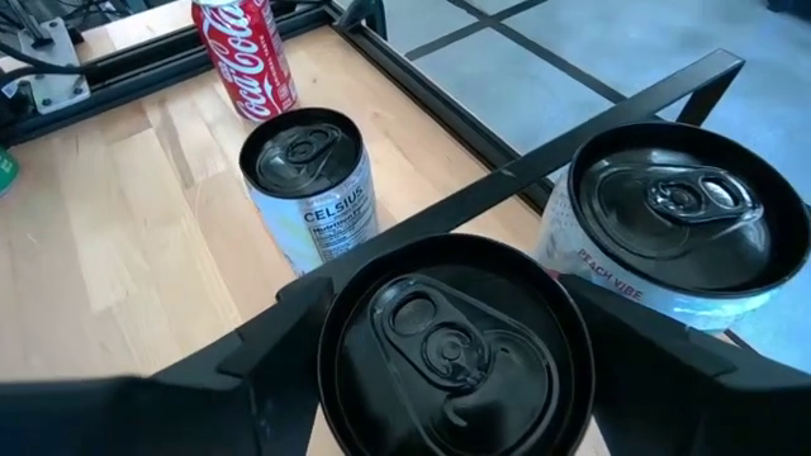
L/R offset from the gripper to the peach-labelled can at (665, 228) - Right 5.2 centimetres
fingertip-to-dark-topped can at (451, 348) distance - 2.6 centimetres
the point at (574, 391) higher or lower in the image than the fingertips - Lower
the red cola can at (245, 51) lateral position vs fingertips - Left 15.1 centimetres
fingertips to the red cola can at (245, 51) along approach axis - 29.4 centimetres
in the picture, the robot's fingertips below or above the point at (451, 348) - Above
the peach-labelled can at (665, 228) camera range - 9.8 centimetres
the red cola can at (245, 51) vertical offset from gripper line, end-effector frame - Up 7.5 centimetres
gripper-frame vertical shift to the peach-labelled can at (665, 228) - Up 2.1 centimetres
